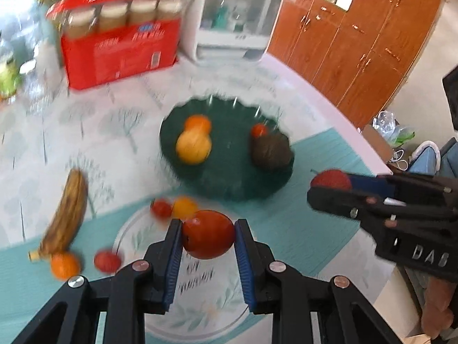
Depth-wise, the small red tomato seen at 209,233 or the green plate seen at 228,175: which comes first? The small red tomato.
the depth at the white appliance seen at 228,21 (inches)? Roughly 19 in.
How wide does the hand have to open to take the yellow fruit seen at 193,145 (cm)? Roughly 5 cm.
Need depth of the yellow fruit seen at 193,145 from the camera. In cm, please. Roughly 31 cm.
